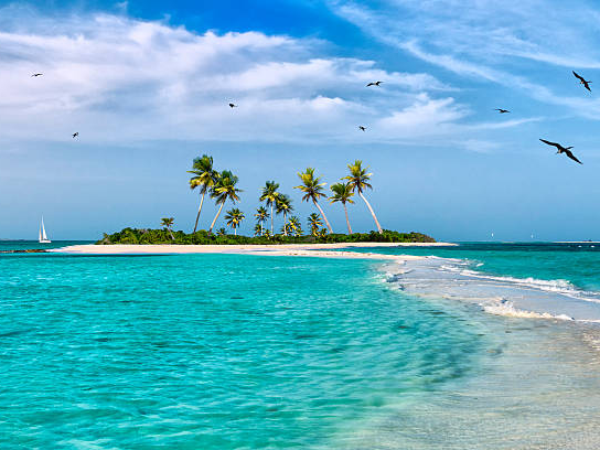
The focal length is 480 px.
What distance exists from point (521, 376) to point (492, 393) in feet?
3.19

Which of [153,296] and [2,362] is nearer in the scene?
[2,362]

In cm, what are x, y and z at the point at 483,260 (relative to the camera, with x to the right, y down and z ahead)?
(1857, 365, 4785)

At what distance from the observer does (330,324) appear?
11.2m

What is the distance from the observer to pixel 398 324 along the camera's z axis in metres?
11.1

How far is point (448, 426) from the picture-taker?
4.83 metres

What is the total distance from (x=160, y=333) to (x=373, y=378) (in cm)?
534

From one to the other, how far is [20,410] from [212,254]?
5988 centimetres

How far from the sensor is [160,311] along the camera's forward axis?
13.6 m

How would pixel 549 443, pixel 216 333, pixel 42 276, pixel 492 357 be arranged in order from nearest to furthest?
pixel 549 443, pixel 492 357, pixel 216 333, pixel 42 276

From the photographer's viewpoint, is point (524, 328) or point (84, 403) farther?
point (524, 328)

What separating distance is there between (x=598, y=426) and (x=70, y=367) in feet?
23.3

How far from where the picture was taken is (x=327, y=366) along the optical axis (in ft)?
24.4

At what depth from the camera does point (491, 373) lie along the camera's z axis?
22.5 ft

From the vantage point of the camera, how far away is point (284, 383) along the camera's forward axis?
21.4 feet

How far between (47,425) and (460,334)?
763cm

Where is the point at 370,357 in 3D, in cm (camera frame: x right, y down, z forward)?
(118, 223, 799)

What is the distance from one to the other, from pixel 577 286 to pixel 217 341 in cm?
1916

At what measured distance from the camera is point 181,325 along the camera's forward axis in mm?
11167

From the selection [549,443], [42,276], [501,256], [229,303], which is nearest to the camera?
[549,443]

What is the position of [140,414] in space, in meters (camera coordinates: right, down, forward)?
(-1.79, 2.12, 5.41)

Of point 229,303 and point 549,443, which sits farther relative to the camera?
point 229,303

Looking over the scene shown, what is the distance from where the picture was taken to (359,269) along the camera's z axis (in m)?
31.9
